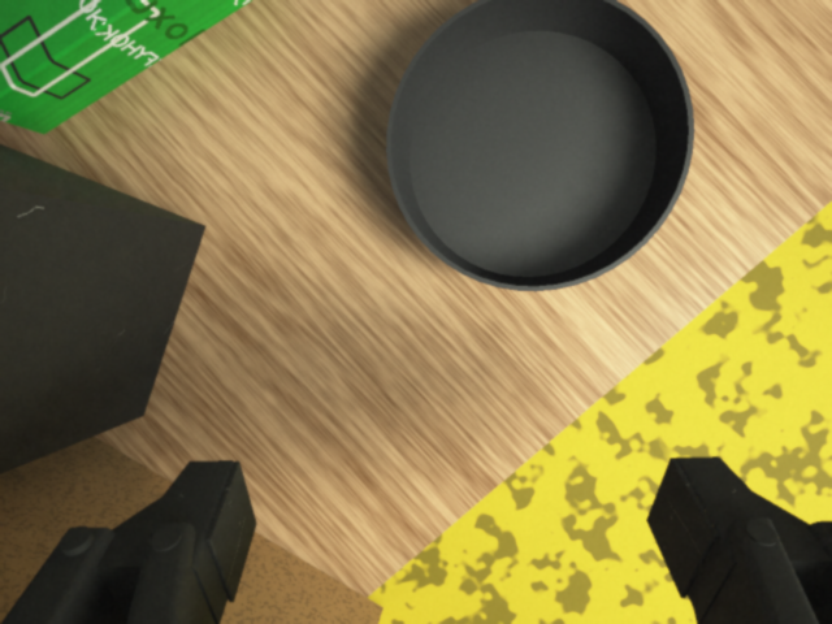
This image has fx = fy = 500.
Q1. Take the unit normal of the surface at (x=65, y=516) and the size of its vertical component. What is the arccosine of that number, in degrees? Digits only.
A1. 90

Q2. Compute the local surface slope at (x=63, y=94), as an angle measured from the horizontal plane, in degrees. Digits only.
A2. 90

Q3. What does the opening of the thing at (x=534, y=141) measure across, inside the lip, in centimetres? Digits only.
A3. 8.1

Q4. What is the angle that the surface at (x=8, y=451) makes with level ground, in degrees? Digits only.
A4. 90

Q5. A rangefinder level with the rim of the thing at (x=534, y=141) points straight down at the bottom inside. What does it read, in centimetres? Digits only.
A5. 1.8

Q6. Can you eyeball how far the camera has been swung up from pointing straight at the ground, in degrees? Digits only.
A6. 9

